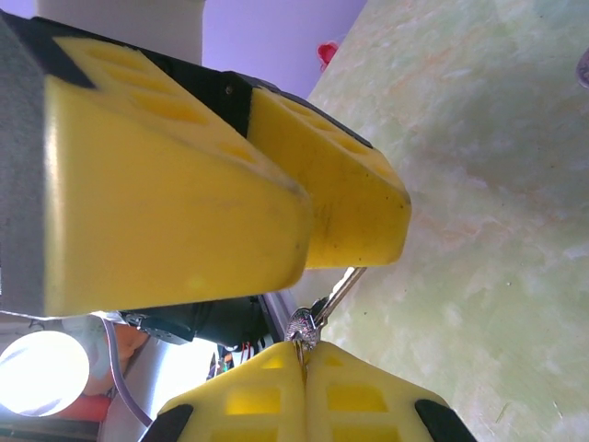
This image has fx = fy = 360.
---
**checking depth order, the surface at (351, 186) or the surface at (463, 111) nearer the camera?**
the surface at (351, 186)

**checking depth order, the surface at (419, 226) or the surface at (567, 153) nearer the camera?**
the surface at (567, 153)

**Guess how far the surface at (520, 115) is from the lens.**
250 millimetres

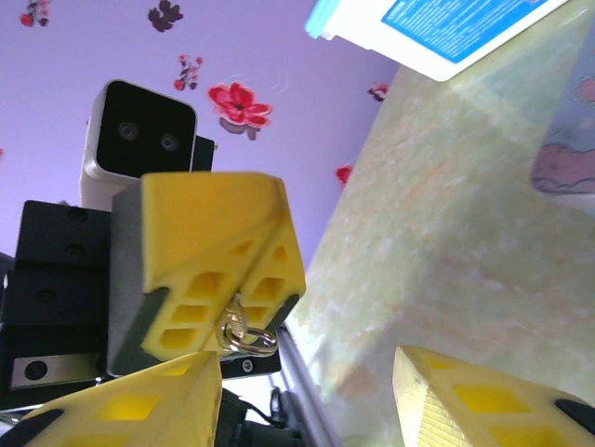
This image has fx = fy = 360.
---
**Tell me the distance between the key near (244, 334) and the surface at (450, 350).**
209 millimetres

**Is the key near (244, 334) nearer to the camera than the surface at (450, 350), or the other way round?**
the key near (244, 334)

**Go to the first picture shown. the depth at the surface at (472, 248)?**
240 millimetres

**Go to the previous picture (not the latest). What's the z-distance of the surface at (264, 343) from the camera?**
393 millimetres

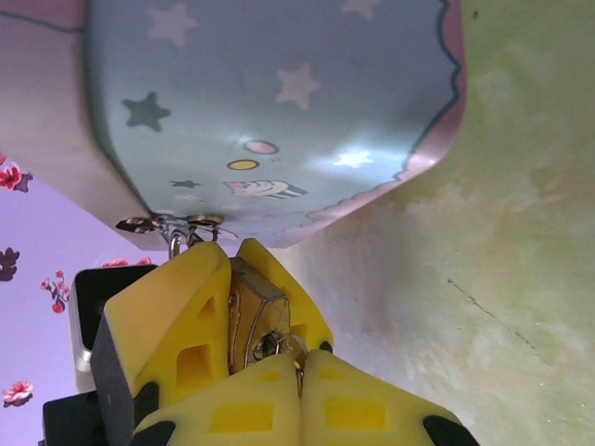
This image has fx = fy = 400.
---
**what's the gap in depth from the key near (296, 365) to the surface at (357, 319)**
173 millimetres

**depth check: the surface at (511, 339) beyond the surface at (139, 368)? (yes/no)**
yes

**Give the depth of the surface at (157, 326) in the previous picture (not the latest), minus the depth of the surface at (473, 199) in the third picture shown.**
-27 millimetres

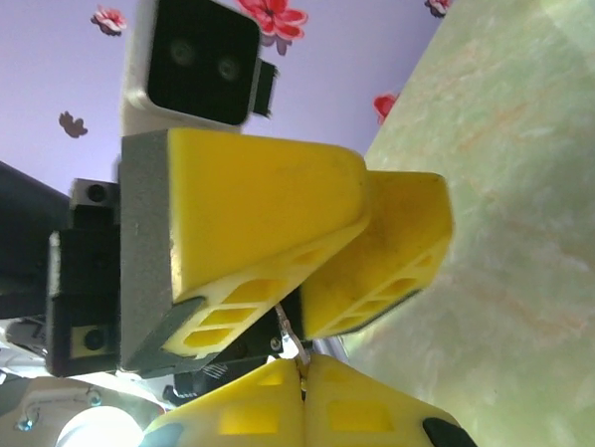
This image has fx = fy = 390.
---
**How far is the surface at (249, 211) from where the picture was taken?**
66 millimetres

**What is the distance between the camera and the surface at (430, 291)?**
342 millimetres

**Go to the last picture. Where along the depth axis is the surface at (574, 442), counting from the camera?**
198 millimetres

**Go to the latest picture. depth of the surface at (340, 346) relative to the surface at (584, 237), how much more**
194 millimetres

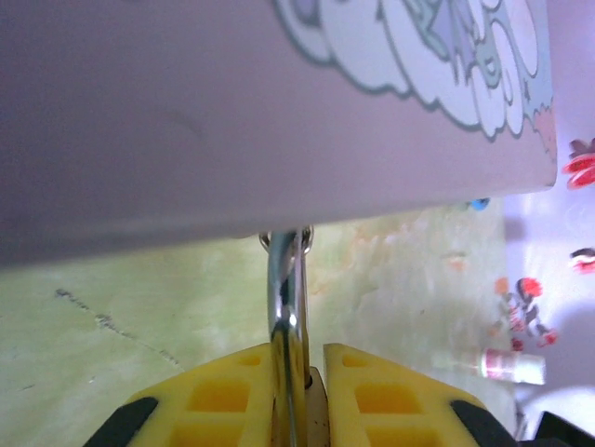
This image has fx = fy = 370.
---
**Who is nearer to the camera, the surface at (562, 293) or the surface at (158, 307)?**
the surface at (158, 307)

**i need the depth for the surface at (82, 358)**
82 millimetres

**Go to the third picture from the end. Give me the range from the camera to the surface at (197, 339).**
99 millimetres

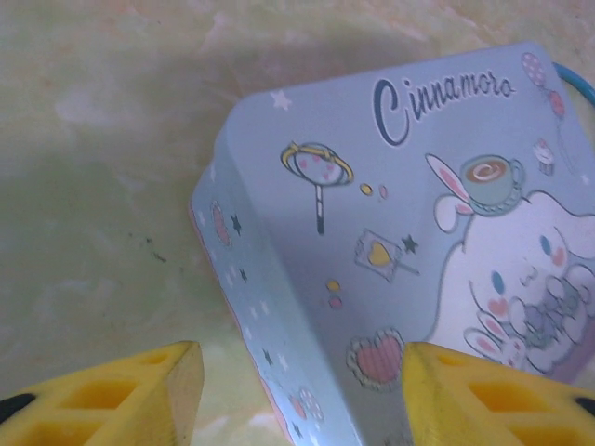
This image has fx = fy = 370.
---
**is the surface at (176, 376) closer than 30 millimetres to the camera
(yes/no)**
no

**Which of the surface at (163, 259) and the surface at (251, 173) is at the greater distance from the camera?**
the surface at (163, 259)

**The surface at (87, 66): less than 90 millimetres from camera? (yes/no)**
no

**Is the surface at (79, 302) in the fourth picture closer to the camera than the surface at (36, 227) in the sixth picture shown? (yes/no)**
yes

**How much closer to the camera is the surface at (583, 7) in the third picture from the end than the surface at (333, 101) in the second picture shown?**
369 millimetres

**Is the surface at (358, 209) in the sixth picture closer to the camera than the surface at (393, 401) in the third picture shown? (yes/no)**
no

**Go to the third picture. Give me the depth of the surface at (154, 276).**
110 millimetres

